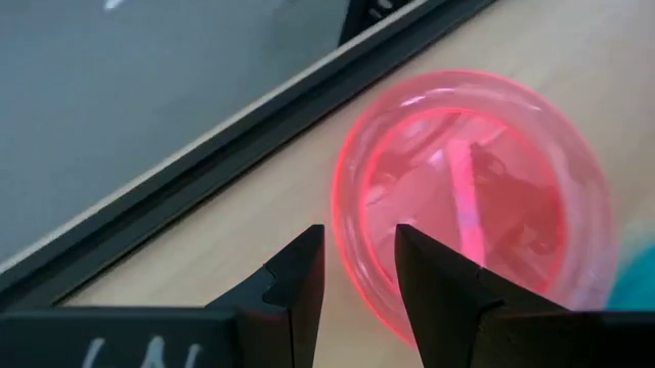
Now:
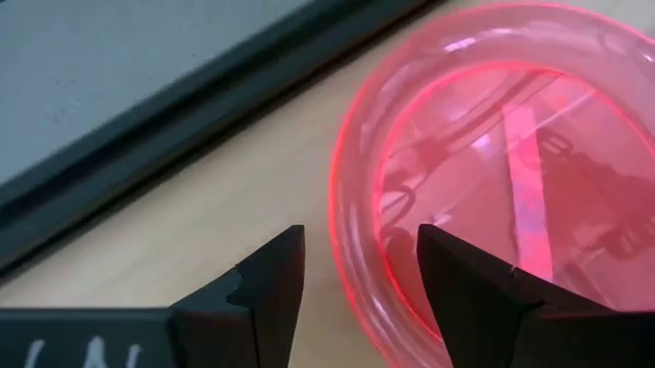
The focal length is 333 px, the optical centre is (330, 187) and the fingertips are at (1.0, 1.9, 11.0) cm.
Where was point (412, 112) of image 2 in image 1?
[386, 145]
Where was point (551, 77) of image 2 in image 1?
[476, 116]
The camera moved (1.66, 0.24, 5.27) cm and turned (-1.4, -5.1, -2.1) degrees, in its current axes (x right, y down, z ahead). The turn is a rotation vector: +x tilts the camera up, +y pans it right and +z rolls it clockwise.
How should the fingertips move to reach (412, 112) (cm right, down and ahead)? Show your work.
In image 1: (386, 145)
Lens distortion: small
Without the rotation = (386, 145) rotated by (1.4, 5.1, 2.1) degrees = (419, 138)
Shift in y = 138 - 112 = 26 px
Pixels from centre = 138 - 187 = -49 px
Depth = (focal length * move down - pixels from centre * move ahead) / shift = (333 * 0.24 - (-49) * 5.27) / 26 = (79.92 - (-258.23)) / 26 = 338.15 / 26 = 13.0 cm
Right of the camera = (x - centre x) * depth / focal length = (412 - 330) * 13.0 / 333 = 3.2 cm
Down from the camera = (y - centre y) * depth / focal length = (112 - 187) * 13.0 / 333 = -2.9 cm
Offset = (right, down, depth) - fingertips = (3.2, -2.9, 13.0) - (1.0, 1.9, 11.0) = (2.2, -4.8, 2.0) cm
Between the fingers? no
